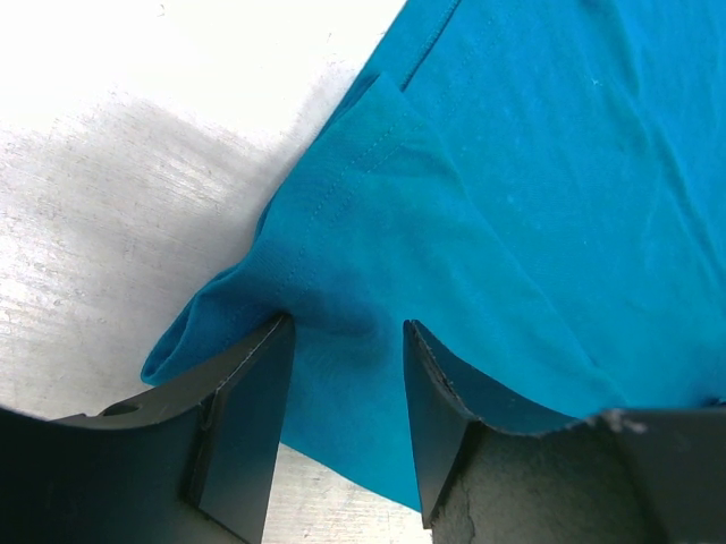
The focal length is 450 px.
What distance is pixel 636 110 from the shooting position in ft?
0.709

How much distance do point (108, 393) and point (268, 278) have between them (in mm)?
58

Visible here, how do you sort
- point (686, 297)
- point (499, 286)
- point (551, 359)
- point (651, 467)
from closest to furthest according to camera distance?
1. point (651, 467)
2. point (499, 286)
3. point (551, 359)
4. point (686, 297)

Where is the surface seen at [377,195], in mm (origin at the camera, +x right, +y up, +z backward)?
(6, 29, -159)

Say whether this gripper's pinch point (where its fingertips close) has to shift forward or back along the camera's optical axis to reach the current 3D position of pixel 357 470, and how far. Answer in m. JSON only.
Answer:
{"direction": "forward", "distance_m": 0.035}

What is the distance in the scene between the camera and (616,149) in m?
0.216

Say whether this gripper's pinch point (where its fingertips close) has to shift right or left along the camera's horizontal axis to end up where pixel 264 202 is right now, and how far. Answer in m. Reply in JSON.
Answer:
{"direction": "left", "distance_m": 0.025}

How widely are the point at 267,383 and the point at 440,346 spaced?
4.7 cm

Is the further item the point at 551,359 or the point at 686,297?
the point at 686,297

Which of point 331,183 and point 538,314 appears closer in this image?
point 331,183

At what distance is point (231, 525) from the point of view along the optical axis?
0.088 meters

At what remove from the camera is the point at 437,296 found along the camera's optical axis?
0.603 feet

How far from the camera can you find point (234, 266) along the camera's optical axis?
0.457 ft

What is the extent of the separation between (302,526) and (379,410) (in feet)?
0.184

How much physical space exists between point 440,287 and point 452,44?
0.091 metres

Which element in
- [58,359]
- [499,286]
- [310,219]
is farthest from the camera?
[499,286]

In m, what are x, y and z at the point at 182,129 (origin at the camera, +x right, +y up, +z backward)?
(-0.050, 0.041, -0.124)

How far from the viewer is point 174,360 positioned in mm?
133

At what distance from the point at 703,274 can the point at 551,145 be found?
0.586 ft

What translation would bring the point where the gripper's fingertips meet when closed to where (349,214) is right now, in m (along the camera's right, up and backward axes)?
(0.001, 0.039, -0.007)

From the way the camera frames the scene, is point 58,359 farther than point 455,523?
Yes

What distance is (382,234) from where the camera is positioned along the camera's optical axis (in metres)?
0.164

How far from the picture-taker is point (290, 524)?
0.579 feet

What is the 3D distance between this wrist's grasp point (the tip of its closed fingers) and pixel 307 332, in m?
0.016

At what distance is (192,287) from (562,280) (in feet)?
0.568

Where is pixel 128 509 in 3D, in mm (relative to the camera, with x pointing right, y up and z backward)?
(-29, -29, -56)

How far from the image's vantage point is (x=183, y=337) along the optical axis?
13.3 cm
